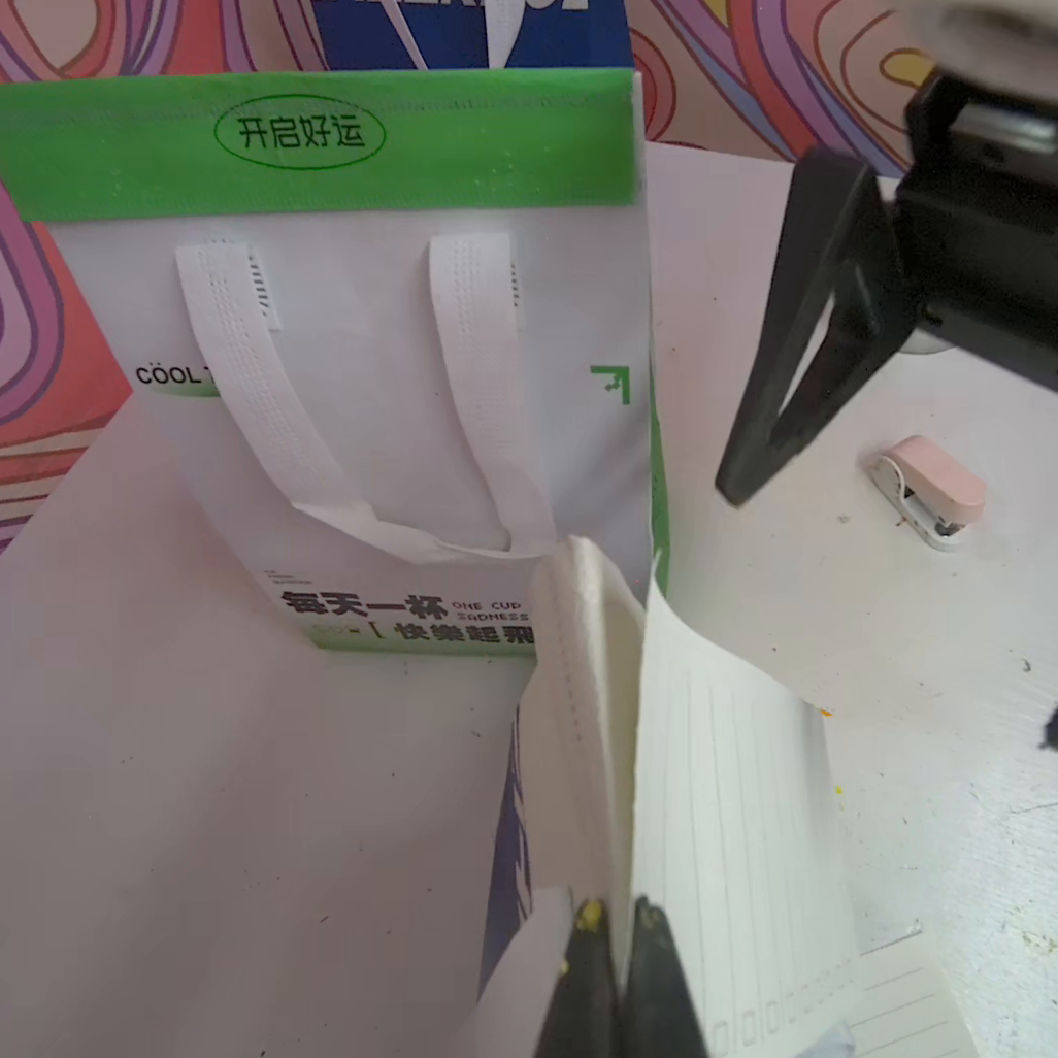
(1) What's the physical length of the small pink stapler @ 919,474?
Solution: ~6.2 cm.
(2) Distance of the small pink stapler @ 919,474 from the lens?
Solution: ~39.7 cm.
